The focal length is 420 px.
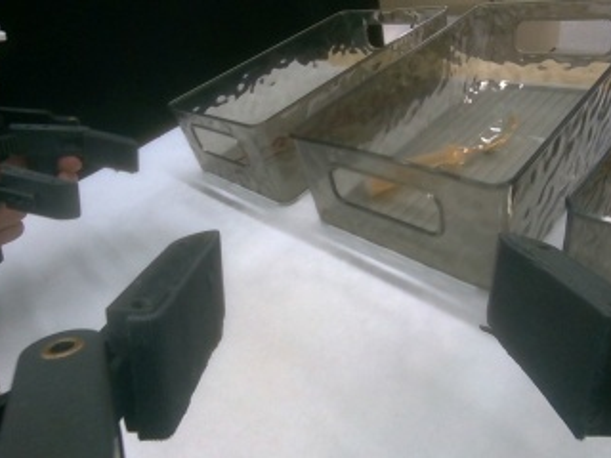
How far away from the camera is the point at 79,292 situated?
338 millimetres

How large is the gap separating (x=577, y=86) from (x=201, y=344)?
424 millimetres

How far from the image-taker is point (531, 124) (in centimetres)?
34.7

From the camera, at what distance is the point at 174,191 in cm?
42.7

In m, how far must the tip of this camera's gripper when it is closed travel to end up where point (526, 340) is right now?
0.047

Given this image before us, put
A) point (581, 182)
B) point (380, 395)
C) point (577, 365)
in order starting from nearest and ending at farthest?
point (577, 365), point (581, 182), point (380, 395)

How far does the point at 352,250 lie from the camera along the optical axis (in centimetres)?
29.0

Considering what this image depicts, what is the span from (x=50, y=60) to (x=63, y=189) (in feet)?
1.547

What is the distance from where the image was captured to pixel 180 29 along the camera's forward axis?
2.252 feet

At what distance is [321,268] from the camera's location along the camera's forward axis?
286 millimetres

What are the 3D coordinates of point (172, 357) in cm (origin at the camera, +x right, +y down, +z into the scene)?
(-2.2, 2.1, 6.8)

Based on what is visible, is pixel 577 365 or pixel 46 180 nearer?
pixel 577 365

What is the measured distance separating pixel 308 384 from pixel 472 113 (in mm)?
298

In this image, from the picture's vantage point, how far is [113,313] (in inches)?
2.57

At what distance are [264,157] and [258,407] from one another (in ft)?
0.608

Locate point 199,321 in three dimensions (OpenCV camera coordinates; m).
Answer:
(-0.020, 0.018, 0.080)

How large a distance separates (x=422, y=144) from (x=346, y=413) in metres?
0.250

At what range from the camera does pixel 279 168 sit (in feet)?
1.096

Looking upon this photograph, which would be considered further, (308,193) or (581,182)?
(308,193)

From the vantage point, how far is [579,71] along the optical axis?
0.362 metres

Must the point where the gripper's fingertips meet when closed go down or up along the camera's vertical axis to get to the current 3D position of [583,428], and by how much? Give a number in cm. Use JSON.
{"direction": "down", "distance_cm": 2.7}

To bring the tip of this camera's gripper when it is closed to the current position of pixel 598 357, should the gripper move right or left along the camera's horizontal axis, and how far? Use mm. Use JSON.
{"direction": "right", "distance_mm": 35}

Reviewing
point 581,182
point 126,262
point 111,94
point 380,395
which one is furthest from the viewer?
point 111,94

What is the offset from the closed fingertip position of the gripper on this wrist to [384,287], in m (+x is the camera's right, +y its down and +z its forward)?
(0.037, 0.030, 0.146)

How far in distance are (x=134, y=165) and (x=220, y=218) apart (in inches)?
3.38

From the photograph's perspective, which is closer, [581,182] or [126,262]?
[581,182]

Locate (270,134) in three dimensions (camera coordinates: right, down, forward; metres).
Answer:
(-0.026, -0.071, 0.315)
